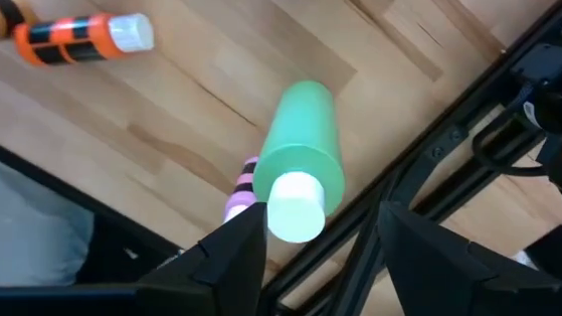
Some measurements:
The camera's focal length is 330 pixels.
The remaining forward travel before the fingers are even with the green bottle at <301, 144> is 2 in.
